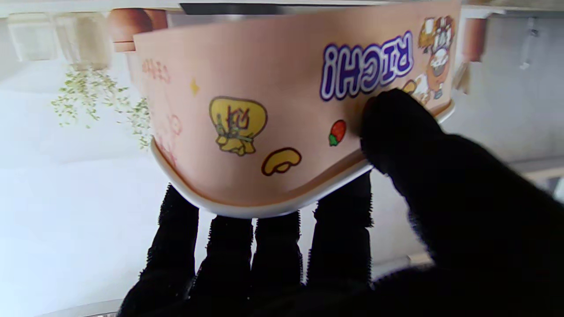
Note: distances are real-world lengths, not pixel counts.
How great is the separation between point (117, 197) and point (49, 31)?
351 mm

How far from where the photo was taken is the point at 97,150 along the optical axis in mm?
513

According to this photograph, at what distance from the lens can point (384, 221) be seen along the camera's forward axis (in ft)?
2.227

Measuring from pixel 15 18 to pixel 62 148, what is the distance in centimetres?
25.1

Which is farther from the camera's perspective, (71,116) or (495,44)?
(495,44)

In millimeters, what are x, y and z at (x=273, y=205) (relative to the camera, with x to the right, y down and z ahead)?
(0, 18, 89)

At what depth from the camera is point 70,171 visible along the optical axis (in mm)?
512

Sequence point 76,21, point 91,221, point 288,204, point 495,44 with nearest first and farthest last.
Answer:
point 288,204 < point 76,21 < point 91,221 < point 495,44

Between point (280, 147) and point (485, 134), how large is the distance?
2.742 ft

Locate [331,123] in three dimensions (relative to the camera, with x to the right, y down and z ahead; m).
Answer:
(0.021, -0.012, 0.088)

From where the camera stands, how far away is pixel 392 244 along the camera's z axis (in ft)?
2.290

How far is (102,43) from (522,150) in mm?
1115

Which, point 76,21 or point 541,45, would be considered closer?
point 76,21

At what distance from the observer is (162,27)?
483 millimetres

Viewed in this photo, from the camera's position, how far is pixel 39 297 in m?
0.550

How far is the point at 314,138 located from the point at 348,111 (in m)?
0.017

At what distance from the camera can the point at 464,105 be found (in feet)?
2.133

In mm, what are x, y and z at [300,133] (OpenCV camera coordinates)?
(9, -9, 85)

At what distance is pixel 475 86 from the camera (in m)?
0.646

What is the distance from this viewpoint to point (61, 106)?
48.2 cm

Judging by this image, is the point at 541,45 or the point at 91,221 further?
the point at 541,45

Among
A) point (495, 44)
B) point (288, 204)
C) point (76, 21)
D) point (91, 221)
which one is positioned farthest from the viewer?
point (495, 44)

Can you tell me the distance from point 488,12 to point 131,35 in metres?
0.819
